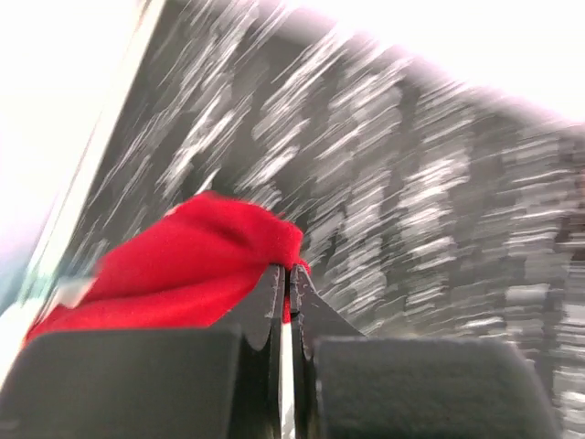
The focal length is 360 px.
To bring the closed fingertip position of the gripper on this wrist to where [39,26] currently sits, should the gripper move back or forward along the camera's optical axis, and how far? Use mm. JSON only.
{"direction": "forward", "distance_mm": 220}

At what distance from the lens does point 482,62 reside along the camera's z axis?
1.969 ft

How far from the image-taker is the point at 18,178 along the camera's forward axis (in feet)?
1.34

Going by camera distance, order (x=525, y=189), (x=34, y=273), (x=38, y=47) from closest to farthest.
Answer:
(x=38, y=47) → (x=34, y=273) → (x=525, y=189)

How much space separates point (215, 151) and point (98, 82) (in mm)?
193

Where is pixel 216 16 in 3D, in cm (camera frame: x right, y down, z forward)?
(-12.7, -33.5, 57.5)

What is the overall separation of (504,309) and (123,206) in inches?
24.70

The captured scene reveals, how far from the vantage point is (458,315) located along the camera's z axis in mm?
579

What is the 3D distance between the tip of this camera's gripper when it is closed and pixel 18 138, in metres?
0.40

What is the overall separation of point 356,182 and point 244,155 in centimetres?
18.5

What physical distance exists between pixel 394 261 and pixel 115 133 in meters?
0.47

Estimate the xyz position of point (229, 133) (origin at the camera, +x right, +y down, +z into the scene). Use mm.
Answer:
(-99, -137, 550)

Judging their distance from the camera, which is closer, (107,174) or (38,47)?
(38,47)

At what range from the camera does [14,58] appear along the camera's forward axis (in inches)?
13.74

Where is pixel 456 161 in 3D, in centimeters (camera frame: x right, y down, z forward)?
(28.6, -10.8, 62.2)

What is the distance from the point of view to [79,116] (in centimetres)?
49.5

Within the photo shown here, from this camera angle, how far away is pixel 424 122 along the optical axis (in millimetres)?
622

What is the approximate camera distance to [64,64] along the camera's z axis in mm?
429

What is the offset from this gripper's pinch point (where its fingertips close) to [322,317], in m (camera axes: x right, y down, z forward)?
(0.009, 0.003, -0.064)

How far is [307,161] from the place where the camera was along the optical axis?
568 millimetres

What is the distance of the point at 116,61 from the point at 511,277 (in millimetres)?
730

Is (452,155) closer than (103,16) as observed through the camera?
No

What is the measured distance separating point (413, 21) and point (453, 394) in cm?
64.1

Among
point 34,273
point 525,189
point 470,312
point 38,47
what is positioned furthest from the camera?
point 525,189

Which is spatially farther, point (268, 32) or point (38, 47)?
point (268, 32)

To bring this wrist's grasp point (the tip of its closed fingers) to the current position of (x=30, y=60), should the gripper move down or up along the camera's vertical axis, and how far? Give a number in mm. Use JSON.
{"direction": "up", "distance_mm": 190}

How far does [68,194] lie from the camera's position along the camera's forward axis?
492 mm
